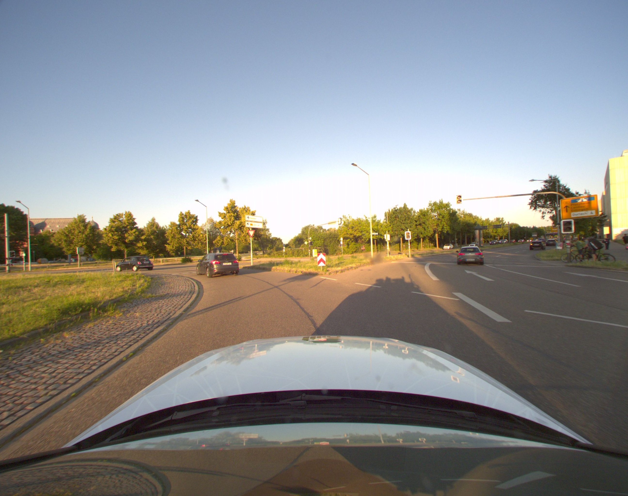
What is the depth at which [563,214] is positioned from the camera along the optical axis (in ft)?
56.6

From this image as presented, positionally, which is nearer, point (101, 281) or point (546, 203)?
point (101, 281)

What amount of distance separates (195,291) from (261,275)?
19.2ft

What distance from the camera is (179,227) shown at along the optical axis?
40.2 m

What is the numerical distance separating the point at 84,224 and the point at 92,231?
185 cm

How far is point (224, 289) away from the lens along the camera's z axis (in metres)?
9.34

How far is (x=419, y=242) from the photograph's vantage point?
6828 centimetres

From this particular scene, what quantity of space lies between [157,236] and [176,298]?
165 feet

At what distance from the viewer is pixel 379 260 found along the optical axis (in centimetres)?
2177

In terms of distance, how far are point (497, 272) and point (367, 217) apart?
36042mm

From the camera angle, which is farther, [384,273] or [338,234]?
[338,234]

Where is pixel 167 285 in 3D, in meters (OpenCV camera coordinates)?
(-6.76, 1.71, 10.50)

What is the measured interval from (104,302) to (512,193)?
26020 millimetres

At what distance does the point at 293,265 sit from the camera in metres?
19.3

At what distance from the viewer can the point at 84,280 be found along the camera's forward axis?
40.4ft

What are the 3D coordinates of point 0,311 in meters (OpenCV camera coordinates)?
(-7.44, 1.50, 5.49)

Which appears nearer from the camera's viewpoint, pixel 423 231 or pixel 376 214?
pixel 376 214

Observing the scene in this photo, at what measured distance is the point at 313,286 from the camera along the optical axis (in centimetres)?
963

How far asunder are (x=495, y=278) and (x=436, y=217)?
6326 cm

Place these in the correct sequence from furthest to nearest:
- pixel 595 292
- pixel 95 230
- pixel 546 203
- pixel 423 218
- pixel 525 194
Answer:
pixel 423 218
pixel 95 230
pixel 546 203
pixel 525 194
pixel 595 292

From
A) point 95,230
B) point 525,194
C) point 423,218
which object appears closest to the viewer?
point 525,194

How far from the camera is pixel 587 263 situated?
14.1 meters

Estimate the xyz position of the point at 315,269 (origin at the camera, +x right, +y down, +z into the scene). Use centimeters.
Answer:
(-19, 142, 1455)
